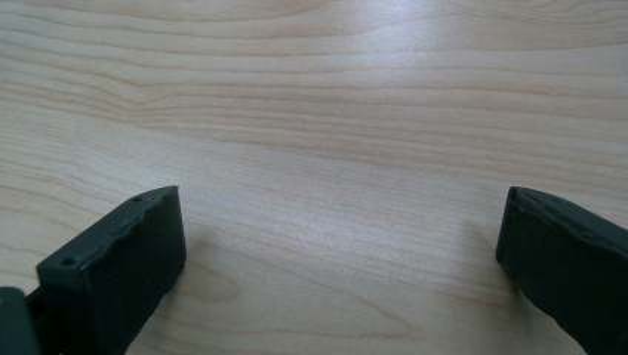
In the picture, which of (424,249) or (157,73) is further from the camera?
(157,73)

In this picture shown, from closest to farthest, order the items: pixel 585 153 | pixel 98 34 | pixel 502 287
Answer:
pixel 502 287 < pixel 585 153 < pixel 98 34

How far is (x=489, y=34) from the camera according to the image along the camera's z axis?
14.0cm

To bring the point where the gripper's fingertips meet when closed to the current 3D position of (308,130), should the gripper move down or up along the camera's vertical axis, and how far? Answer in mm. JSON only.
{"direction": "up", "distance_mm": 23}

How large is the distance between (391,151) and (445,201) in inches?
0.96

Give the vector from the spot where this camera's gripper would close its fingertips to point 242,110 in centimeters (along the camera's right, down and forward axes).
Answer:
(-3.6, -3.2, 0.9)

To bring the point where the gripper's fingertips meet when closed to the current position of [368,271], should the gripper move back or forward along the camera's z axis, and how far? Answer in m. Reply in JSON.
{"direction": "back", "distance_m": 0.018}

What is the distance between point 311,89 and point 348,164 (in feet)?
0.118

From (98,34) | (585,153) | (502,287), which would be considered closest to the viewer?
(502,287)

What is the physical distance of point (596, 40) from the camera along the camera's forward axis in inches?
5.43

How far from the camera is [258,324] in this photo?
8.8 centimetres

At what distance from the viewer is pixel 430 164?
11.0 cm

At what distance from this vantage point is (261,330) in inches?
3.44

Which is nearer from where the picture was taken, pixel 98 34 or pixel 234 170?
pixel 234 170

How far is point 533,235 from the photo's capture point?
7.1 cm

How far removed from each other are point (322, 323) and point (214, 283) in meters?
0.033

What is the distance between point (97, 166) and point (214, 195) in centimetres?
4.4

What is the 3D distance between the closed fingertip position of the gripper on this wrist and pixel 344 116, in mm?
30

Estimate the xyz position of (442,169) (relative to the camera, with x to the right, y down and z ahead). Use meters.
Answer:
(0.044, -0.003, 0.110)

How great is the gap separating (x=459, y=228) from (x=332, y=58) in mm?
82

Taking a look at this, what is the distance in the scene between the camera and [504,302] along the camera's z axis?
0.090 meters

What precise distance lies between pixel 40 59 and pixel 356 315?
0.159m

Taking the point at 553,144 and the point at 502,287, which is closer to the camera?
the point at 502,287

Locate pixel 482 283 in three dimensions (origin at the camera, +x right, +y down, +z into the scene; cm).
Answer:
(4.9, 3.1, 9.3)

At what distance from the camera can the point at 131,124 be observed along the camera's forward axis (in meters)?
0.118

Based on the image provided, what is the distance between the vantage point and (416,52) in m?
0.135

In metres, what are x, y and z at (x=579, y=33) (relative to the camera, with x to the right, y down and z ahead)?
(0.116, -0.063, 0.140)
